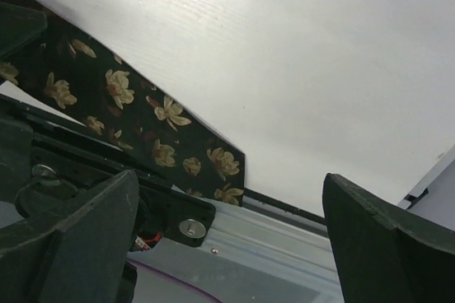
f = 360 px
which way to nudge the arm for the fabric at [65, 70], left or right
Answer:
Left, as far as I can tell.
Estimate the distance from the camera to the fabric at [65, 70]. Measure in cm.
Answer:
Around 28.8cm.
